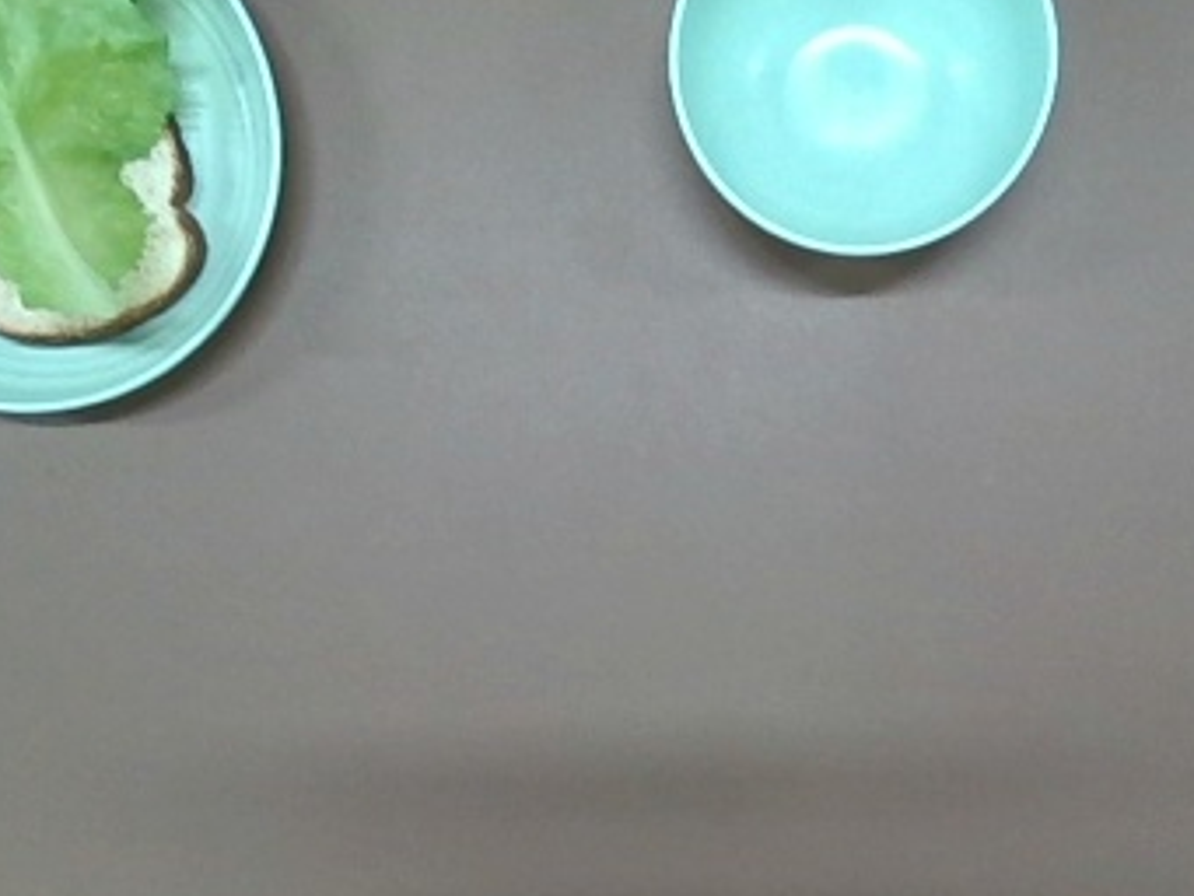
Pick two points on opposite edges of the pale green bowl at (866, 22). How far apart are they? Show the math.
True span ≈ 13.8 cm
Edge pixels: (670, 54), (1055, 54)
Span in pixels = 1055 − 670 = 385 px
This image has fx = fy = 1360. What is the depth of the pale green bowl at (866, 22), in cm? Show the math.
Depth = focal length × true span / span in pixels = 1360 × 13.8 / 385 = 48.7 cm
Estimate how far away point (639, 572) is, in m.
0.547
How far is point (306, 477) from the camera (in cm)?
54.2
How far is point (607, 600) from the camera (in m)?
0.548
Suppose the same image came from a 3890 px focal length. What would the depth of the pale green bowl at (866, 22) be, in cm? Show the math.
Depth = focal length × true span / span in pixels = 3890 × 13.8 / 385 = 139.4 cm
